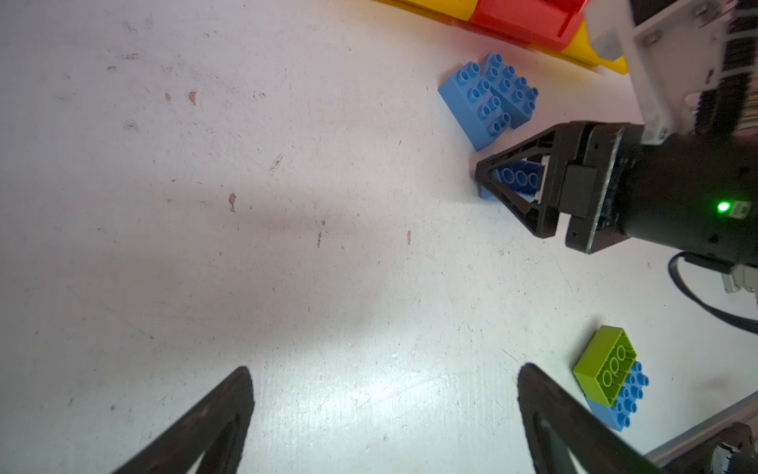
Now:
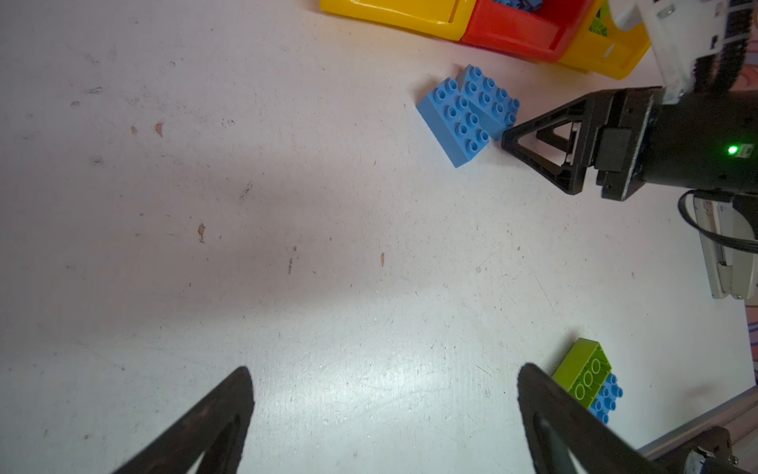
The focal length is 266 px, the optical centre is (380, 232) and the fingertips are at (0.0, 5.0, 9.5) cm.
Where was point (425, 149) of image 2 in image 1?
[448, 131]
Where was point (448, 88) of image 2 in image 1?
[470, 71]
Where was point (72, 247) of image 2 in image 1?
[105, 209]
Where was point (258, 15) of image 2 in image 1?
out of view
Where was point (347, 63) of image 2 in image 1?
[372, 44]
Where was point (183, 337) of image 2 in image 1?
[213, 307]
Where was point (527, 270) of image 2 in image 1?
[548, 255]
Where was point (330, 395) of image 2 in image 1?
[359, 374]
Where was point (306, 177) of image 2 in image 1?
[334, 153]
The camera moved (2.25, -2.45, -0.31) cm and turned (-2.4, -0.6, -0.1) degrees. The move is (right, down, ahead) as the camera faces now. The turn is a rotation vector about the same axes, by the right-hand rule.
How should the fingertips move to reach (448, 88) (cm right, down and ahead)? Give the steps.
Match in image 1: (470, 71)
Lens distortion: small
With the camera's turn undone = (470, 71) rotated by (2.4, 0.6, 0.1) degrees = (476, 55)
Parallax in y = 55 - 88 = -33 px
Pixels from centre = 55 - 232 = -177 px
Depth = (focal length * move down - pixels from centre * move ahead) / parallax = (266 * (-2.45) - (-177) * (-0.31)) / (-33) = (-651.7 - 54.87) / (-33) = -706.57 / (-33) = 21.4 cm
Right of the camera: about 5.5 cm
Down from the camera: about -10.9 cm
Offset = (right, down, depth) - fingertips = (5.5, -10.9, 21.4) - (0.0, 5.0, 9.5) = (5.5, -15.9, 11.9) cm
Would the fingertips close on that exact spot? no
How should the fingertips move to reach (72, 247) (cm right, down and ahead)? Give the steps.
Match in image 1: (105, 209)
Lens distortion: small
With the camera's turn undone = (105, 209) rotated by (2.4, 0.6, 0.1) degrees = (110, 198)
Parallax in y = 198 - 247 = -49 px
Pixels from centre = 198 - 232 = -34 px
Depth = (focal length * move down - pixels from centre * move ahead) / parallax = (266 * (-2.45) - (-34) * (-0.31)) / (-49) = (-651.7 - 10.54) / (-49) = -662.24 / (-49) = 13.5 cm
Right of the camera = (x - centre x) * depth / focal length = (72 - 380) * 13.5 / 266 = -15.6 cm
Down from the camera = (y - centre y) * depth / focal length = (247 - 232) * 13.5 / 266 = 0.8 cm
Offset = (right, down, depth) - fingertips = (-15.6, 0.8, 13.5) - (0.0, 5.0, 9.5) = (-15.6, -4.2, 4.0) cm
Would the fingertips close on that exact spot? no
